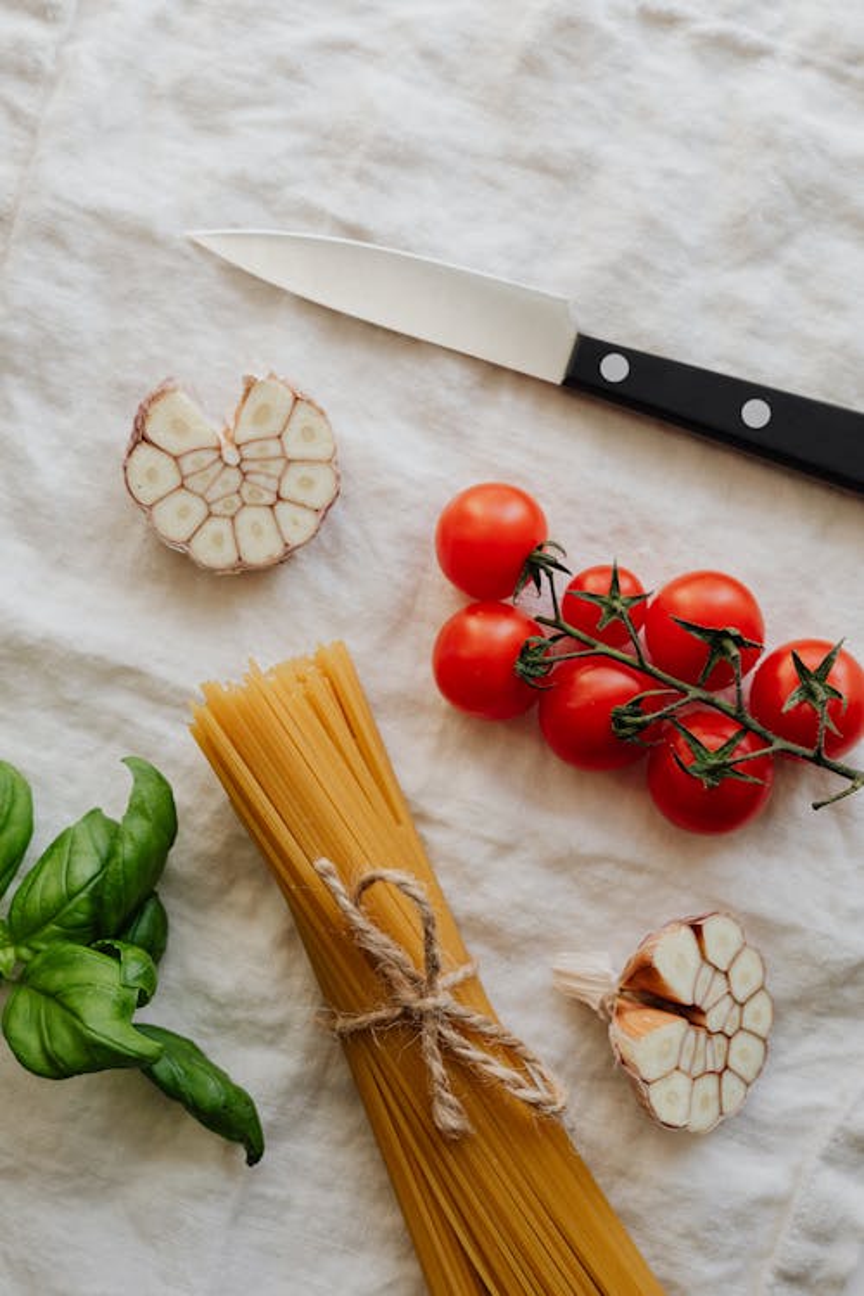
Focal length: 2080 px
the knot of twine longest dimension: 83 millimetres
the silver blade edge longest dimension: 104 millimetres
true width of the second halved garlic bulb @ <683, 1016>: 49 millimetres
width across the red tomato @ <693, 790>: 30 millimetres
